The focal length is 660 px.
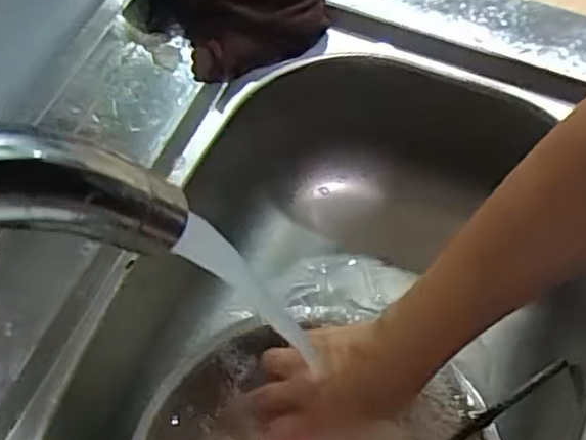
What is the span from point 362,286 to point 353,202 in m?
0.08

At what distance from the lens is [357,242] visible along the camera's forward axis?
2.104ft

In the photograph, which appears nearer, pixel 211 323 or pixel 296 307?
pixel 296 307

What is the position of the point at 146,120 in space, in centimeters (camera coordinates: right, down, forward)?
(-10.8, -7.3, 49.8)

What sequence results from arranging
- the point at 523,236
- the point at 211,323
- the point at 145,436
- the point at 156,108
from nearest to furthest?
the point at 523,236, the point at 145,436, the point at 156,108, the point at 211,323

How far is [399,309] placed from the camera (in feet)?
1.32

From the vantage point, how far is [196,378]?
47.0cm

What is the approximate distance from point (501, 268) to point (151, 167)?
0.26 metres

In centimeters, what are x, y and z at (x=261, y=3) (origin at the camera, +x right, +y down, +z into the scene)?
(-2.4, -16.6, 52.0)

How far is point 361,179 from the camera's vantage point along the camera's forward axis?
0.63 metres

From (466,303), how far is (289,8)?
10.99 inches

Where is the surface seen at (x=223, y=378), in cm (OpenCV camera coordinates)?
(-5.0, 11.3, 47.1)

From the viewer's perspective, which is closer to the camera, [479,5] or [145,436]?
[145,436]

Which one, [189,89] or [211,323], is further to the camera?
[211,323]

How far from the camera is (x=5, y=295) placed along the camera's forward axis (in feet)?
1.44

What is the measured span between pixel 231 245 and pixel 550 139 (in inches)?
13.17

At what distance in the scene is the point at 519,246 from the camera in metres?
0.35

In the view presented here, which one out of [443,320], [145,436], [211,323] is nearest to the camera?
[443,320]

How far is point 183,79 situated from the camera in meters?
0.52

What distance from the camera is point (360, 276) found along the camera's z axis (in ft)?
2.01

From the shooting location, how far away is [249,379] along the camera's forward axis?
18.52 inches

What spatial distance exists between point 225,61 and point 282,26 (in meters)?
0.05

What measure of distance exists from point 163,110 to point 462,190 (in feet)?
0.97
